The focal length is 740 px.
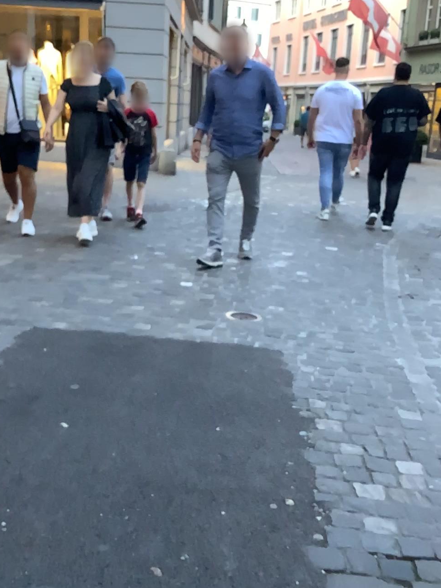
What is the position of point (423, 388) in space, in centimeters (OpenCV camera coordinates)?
(91, 42, 334)

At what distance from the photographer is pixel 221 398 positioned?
3.02 meters

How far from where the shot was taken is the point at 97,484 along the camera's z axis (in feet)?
7.43

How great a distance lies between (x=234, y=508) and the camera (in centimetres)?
221

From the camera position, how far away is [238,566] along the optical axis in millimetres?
1930

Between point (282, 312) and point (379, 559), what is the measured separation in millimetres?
2385

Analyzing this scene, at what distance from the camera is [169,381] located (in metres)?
3.16

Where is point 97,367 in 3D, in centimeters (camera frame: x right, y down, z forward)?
(-54, 33, 326)

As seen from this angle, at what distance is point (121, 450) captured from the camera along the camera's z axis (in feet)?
8.22

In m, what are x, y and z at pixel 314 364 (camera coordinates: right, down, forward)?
(0.44, 0.34, 3.53)

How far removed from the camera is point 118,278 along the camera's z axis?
4.84 m

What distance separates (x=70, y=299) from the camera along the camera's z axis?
4305 mm

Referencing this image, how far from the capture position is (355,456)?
103 inches
